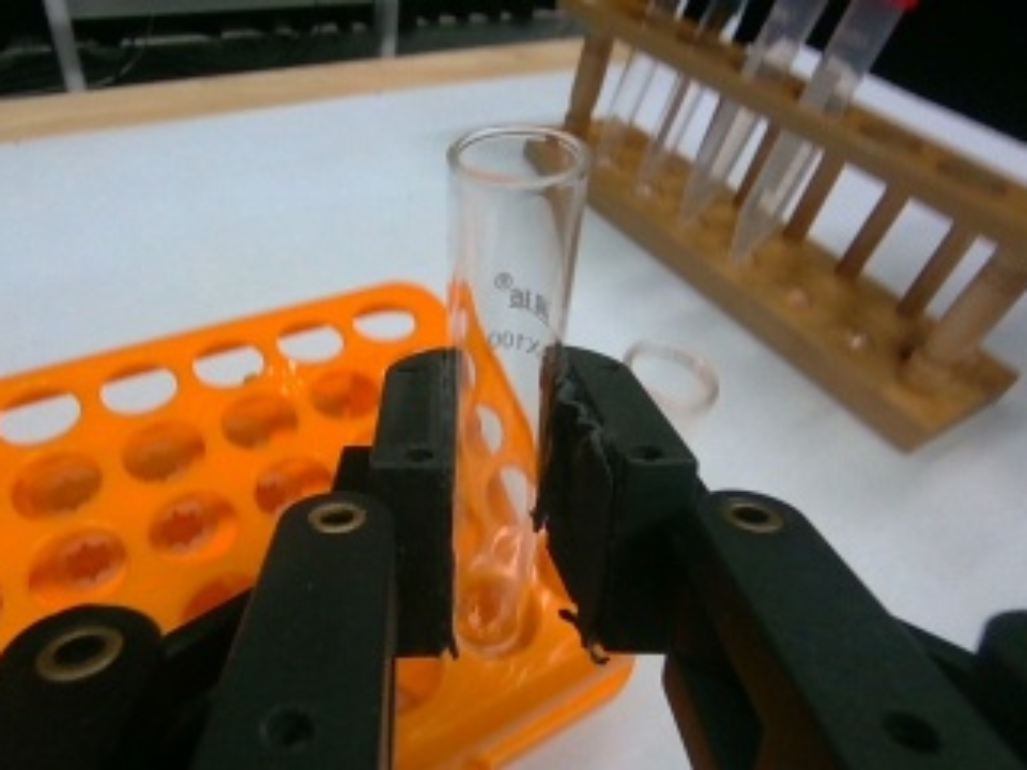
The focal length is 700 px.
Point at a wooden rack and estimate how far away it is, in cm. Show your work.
Pixel: (903, 364)
Opposite edges: (742, 322), (847, 112)
Size in pixels = √((847 - 742)² + (322 - 112)²) = 235 px
Actual size ≈ 8.6 cm
Distance = focal length × actual size / size in pixels = 700 × 8.6 / 235 = 25.6 cm
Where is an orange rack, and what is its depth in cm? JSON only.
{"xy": [88, 479], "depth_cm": 15.1}
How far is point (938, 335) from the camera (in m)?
0.243
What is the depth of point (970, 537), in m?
0.228
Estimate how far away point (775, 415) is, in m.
0.260
